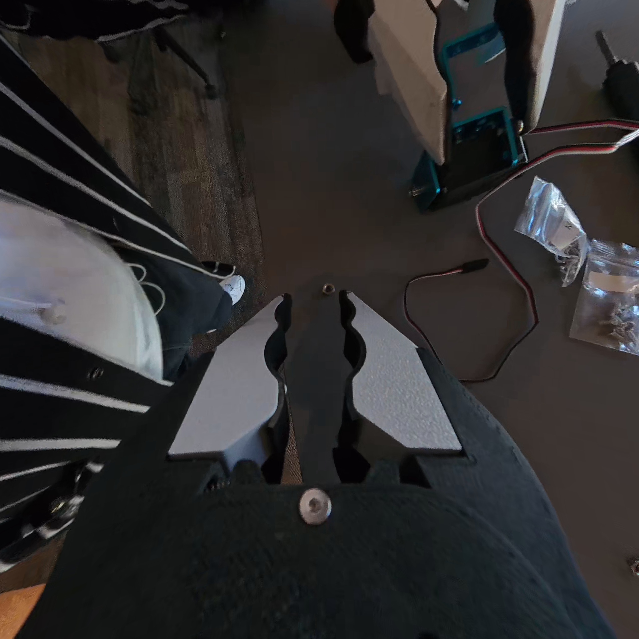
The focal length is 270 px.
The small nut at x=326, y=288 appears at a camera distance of 163 millimeters.
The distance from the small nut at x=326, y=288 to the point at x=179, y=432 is 114 millimeters.
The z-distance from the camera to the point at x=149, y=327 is 146 millimeters.
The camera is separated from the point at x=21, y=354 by 91 millimeters.
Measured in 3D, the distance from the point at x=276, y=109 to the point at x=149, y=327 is 169 millimeters.
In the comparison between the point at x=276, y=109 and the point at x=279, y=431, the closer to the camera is the point at x=279, y=431.
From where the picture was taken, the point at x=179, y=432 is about 68 millimeters away.
